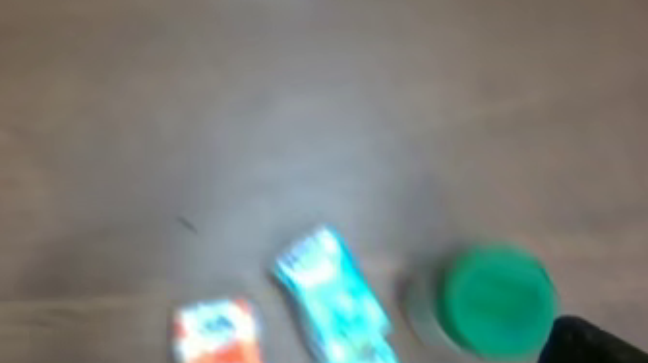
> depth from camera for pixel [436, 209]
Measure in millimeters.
Roughly 478 millimeters.
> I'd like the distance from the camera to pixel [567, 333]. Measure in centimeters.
Roughly 10 centimeters.
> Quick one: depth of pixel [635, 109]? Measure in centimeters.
Roughly 53 centimeters.
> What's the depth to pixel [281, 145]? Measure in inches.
Roughly 18 inches.
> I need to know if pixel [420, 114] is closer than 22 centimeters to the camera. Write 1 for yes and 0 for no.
0
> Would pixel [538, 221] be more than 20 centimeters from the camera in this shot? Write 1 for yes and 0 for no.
1
